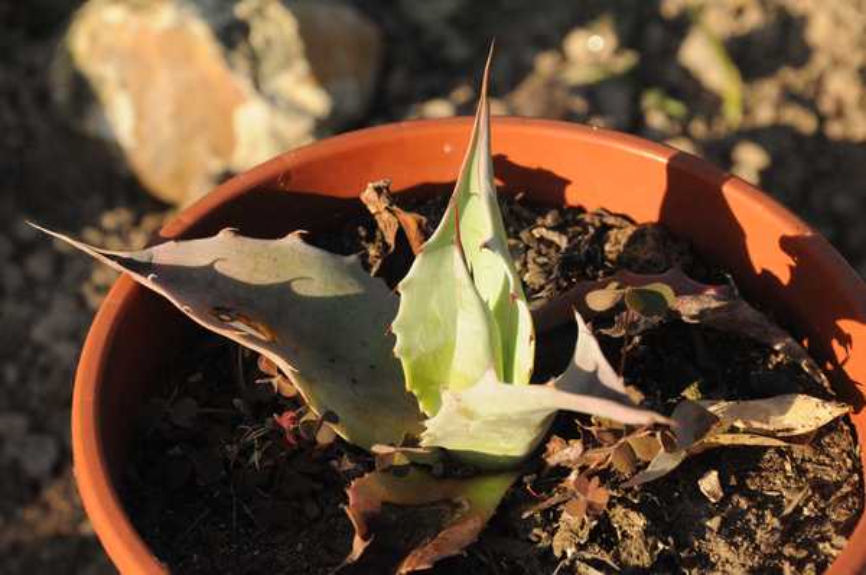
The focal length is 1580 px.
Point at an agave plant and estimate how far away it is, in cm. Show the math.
Pixel: (403, 350)
Edges: (57, 234), (836, 413)
Apparent size = sqrt((836 - 57)^2 + (413 - 234)^2) = 799 px
True size: about 19.0 cm
Depth = focal length * true size / apparent size = 1580 * 19.0 / 799 = 37.6 cm
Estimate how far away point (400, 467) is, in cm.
37.5
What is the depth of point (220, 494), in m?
0.395
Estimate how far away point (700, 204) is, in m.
0.427
